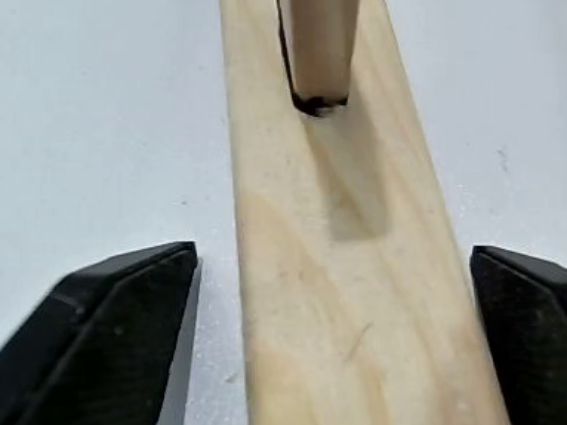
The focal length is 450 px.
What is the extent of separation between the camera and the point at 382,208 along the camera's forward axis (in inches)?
3.27

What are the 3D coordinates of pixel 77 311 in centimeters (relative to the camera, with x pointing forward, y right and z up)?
(6.9, -2.9, -1.4)

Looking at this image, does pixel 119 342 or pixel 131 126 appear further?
pixel 131 126

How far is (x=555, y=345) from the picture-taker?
0.064 meters

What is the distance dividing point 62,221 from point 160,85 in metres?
0.045

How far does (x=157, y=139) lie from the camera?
0.126m

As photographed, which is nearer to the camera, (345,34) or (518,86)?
(345,34)

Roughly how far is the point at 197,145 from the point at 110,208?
0.027 m

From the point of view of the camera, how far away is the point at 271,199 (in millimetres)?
85

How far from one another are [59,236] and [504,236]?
0.359 feet

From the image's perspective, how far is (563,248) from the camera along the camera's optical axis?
0.103 m

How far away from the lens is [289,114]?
3.62 inches

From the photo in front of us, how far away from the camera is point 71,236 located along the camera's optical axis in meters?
0.117

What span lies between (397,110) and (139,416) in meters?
0.075

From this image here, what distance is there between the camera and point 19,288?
4.48 inches

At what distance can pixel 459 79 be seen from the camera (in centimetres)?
12.5

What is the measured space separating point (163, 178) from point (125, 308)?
5.1 cm

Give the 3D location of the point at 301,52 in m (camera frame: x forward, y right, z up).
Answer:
(0.076, 0.003, 0.027)

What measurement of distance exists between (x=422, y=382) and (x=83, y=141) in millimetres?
106

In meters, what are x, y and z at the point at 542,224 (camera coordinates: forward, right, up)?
(0.106, 0.065, -0.003)

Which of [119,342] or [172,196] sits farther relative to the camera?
[172,196]
